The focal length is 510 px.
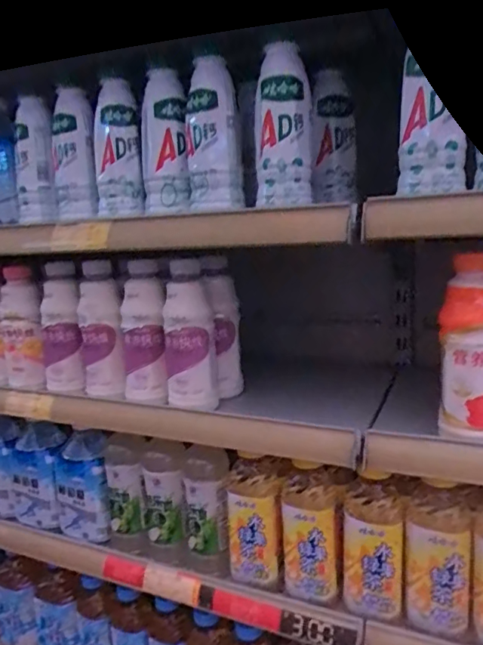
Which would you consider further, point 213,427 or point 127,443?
point 127,443

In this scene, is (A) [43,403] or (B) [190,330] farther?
(A) [43,403]

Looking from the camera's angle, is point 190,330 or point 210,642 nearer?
point 190,330

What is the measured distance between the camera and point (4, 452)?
805mm

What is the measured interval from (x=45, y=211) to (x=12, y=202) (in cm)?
5.3

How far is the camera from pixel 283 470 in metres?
0.62

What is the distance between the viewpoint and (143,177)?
2.083ft

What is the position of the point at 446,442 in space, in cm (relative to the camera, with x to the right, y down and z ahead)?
(21.1, 12.4, 52.1)

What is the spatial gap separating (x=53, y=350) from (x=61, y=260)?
0.438ft

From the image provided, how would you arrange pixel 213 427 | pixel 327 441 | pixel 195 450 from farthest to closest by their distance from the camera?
pixel 195 450, pixel 213 427, pixel 327 441

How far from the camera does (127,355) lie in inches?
26.14

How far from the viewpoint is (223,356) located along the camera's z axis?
0.69 m

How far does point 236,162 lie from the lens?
581mm

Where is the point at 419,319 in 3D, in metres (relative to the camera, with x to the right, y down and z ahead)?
(0.288, -0.006, 0.821)

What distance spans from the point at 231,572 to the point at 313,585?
0.11 m

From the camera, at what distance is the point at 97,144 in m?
0.67

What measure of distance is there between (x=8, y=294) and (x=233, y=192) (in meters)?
0.37

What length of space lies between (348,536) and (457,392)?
0.22 metres

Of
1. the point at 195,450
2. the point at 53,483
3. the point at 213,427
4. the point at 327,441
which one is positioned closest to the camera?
the point at 327,441

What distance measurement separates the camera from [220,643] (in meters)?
0.71

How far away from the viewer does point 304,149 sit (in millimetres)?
547

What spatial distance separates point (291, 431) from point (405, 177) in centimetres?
29.6

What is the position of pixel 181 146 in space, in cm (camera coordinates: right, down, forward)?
(-7.1, -20.8, 60.2)
